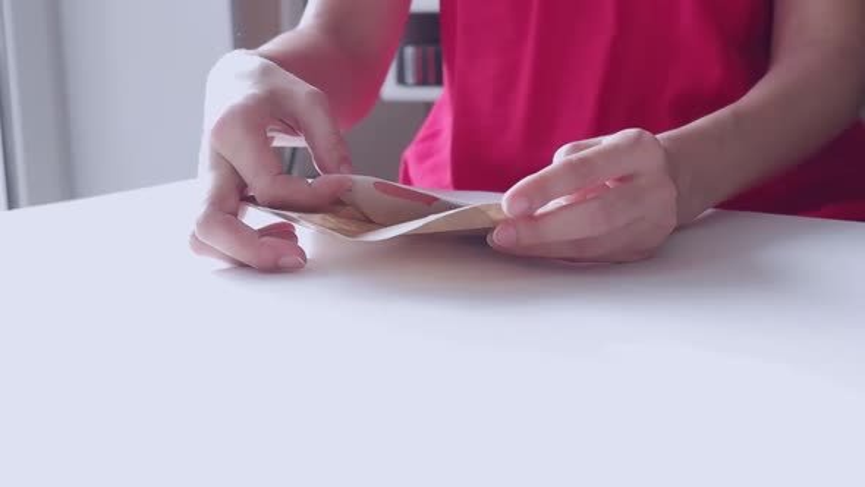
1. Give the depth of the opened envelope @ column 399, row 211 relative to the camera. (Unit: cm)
about 89.0 centimetres
